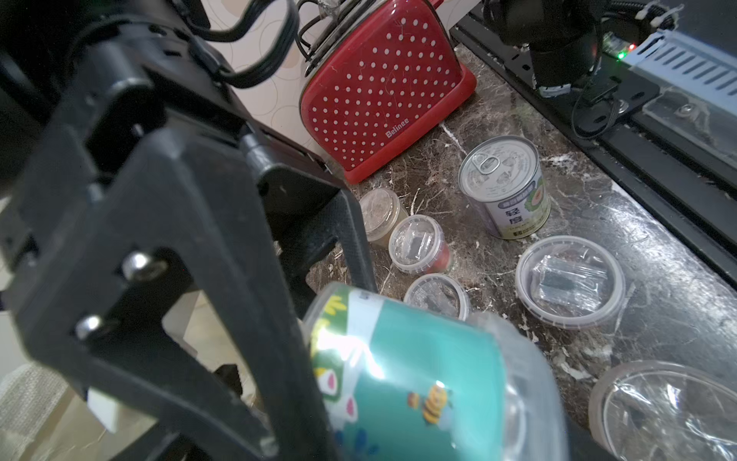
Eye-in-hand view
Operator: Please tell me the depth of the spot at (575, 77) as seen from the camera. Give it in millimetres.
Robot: 306
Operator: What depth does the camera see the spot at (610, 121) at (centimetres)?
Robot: 27.3
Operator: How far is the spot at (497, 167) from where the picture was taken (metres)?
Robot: 0.261
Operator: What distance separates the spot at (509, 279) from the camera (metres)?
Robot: 0.285
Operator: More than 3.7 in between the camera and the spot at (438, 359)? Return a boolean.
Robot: false
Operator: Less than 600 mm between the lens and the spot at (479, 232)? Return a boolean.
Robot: true
